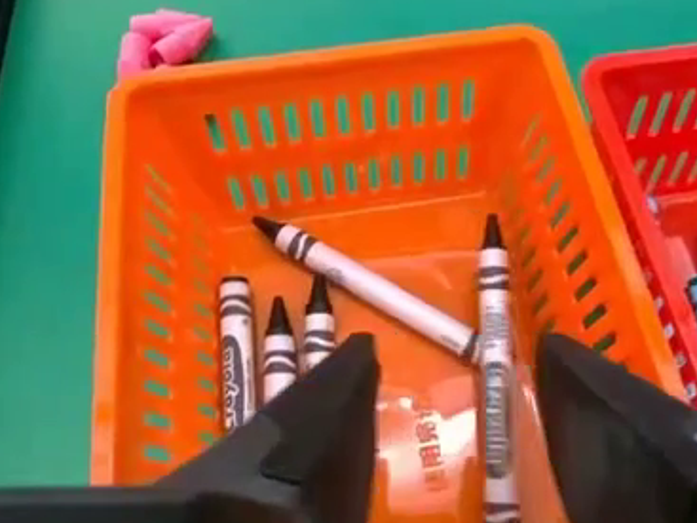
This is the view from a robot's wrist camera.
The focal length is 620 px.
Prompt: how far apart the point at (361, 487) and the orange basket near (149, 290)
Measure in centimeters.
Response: About 8.3 cm.

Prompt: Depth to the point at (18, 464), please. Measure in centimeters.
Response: Close to 17.9 cm.

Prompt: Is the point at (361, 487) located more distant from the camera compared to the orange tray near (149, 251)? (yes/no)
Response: no

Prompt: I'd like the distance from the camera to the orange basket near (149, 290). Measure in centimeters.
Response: Depth: 15.0 cm.

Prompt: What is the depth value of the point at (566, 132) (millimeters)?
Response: It's about 145 mm away.

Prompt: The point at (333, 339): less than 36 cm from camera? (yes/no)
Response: yes

